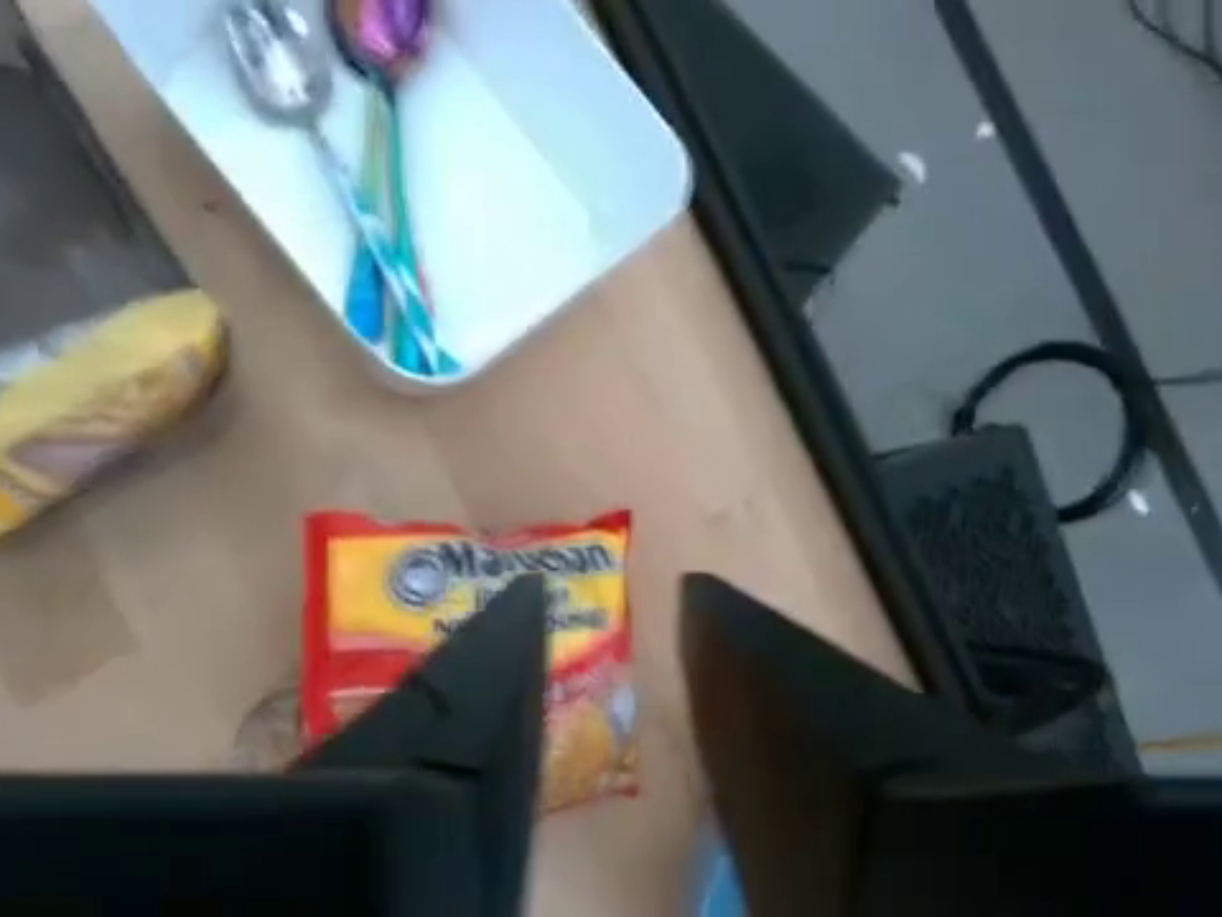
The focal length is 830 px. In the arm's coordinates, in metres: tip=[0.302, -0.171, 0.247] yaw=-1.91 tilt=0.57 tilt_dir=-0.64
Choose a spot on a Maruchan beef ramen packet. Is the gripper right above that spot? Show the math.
Maruchan beef ramen packet: at (400, 576)
Going straight down, the gripper lands at: (444, 611)
Gap right in the image ~ -0.021 m
Gap up in the image ~ 0.012 m
Image right, in the arm's axes = (cos(yaw), sin(yaw)) = (cos(-1.91), sin(-1.91)) = (-0.333, -0.943)
Image up, in the arm's axes = (-sin(yaw), cos(yaw)) = (0.943, -0.333)
Move = gap right * image right + gap up * image up = -0.021 * (-0.333, -0.943) + 0.012 * (0.943, -0.333) = (0.018, 0.016) m
Goal = tip + move = (0.302, -0.171) + (0.018, 0.016) = (0.320, -0.155) m
Length of the move = sqrt(0.018**2 + 0.016**2) = 0.024 m
Lined up (within 0.02 m)? 0.024 >= 0.02, so no
